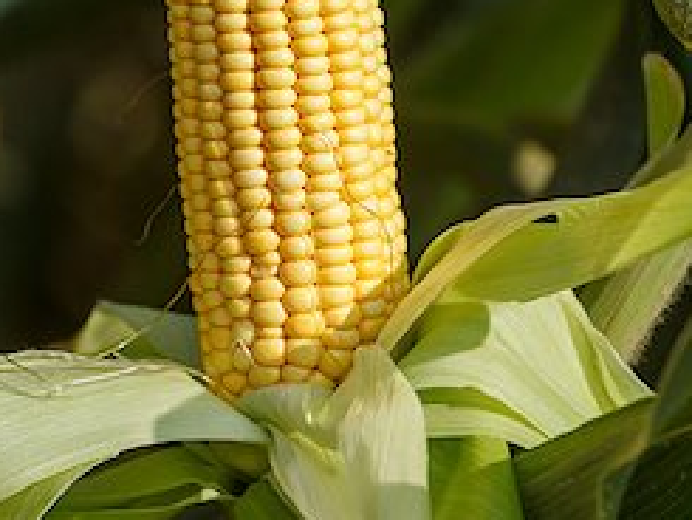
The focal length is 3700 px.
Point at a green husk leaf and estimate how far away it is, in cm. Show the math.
Position in the image: (521, 365)
Edges: (413, 346), (648, 391)
Span in the image = √((648 − 413)² + (391 − 346)²) = 239 px
Real span ≈ 4.6 cm
Depth = focal length × real span ÷ span in the image = 3700 × 4.6 ÷ 239 = 71.2 cm
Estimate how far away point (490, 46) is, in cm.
118.8
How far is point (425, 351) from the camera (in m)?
0.73
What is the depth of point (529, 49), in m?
1.19
